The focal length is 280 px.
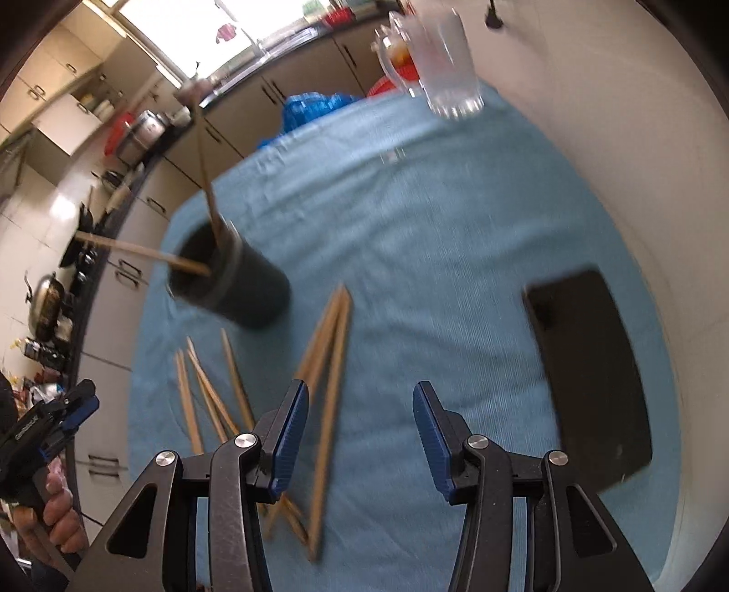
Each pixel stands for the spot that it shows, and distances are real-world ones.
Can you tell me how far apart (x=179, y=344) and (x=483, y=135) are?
48.1cm

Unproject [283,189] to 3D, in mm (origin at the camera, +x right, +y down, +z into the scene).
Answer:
(-108, -178, 360)

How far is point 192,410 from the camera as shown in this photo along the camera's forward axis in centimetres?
27.6

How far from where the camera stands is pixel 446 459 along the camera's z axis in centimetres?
7.0

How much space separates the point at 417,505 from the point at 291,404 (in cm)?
13.8

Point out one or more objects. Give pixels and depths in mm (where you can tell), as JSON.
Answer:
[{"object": "chopsticks", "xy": [331, 410], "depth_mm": 209}, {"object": "holder", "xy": [233, 283], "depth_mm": 210}, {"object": "clear glass mug", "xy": [449, 68]}]

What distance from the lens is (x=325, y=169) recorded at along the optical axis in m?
0.338

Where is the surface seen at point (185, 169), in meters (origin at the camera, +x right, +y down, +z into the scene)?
(-1.006, -0.843, 1.228)

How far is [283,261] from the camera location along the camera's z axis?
30.1 centimetres

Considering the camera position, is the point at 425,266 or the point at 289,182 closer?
the point at 425,266

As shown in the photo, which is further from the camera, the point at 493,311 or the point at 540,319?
the point at 493,311

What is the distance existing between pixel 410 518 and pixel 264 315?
21.7cm

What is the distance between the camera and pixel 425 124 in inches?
11.87

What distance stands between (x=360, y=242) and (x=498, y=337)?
0.155 meters

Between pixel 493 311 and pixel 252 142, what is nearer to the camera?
pixel 493 311

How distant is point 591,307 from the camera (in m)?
0.153

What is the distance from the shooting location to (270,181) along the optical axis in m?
0.386

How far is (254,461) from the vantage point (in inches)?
2.79
